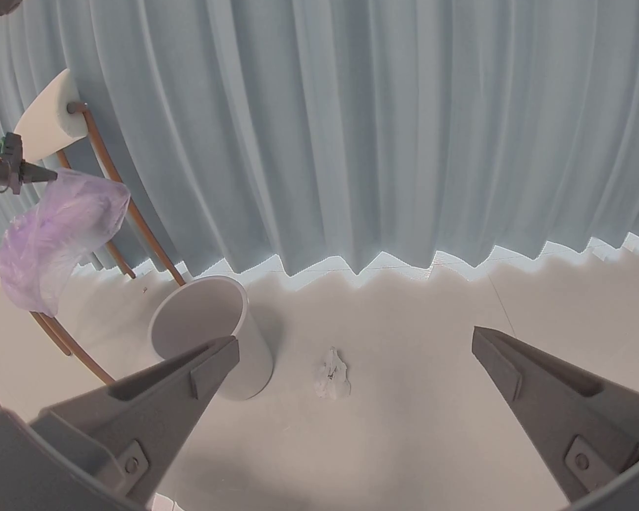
From where this photo was taken, how far away is the point at (354,44), in millimeters? Number only.
Answer: 415
Okay, the point at (573,268) versus the point at (475,407): which one's closer to the camera?
Answer: point at (475,407)
Give me the range from the camera to the point at (579,280). (Unit: millimeters) Number only.
Answer: 637
Please compute the straight-line distance between the point at (494,270) and the point at (161,204). (Unit: millimeters) Number only.
Answer: 1240
Along the viewing direction, how far away is the point at (255,76), in millimeters? Number only.
Answer: 493
